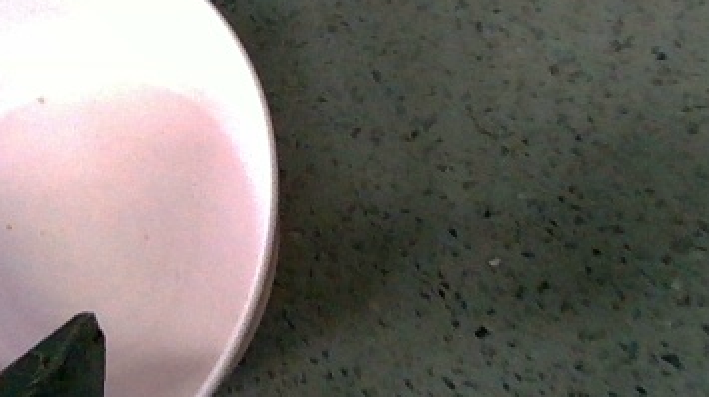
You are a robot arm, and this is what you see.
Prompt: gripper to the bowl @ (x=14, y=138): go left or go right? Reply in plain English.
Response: It's left for the bowl @ (x=14, y=138).

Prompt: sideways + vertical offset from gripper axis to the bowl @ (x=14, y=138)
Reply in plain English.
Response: Move the gripper 9.6 centimetres to the left and 2.5 centimetres down.

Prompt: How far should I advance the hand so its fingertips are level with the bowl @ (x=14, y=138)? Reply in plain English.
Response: 9.7 centimetres in the pointing direction.

